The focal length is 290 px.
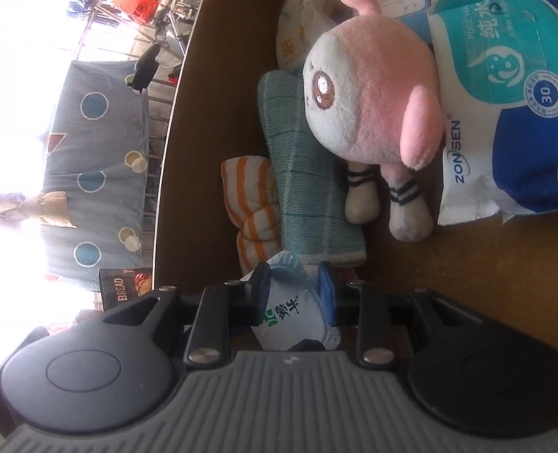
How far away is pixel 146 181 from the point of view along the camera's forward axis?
7.589 ft

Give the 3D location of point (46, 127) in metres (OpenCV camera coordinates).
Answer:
(-1.982, -0.787, 1.820)

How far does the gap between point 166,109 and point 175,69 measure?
409 mm

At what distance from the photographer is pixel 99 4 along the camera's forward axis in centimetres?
164.6

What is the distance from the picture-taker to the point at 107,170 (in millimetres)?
2100

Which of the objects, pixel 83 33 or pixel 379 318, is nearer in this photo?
pixel 379 318

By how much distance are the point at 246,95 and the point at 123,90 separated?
2.416m

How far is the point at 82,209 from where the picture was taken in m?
2.026

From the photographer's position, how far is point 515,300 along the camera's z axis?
129mm

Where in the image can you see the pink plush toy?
[370,90]

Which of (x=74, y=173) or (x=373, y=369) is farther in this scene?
(x=74, y=173)

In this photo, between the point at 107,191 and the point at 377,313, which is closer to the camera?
the point at 377,313

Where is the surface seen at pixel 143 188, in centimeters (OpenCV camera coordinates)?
(-114.6, -30.8, 230.5)

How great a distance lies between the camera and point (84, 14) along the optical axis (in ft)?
5.320

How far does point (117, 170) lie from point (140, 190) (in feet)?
0.871

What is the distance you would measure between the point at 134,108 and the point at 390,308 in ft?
8.463

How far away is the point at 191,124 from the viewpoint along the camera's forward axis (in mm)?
209

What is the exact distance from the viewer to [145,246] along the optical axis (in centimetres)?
240.2
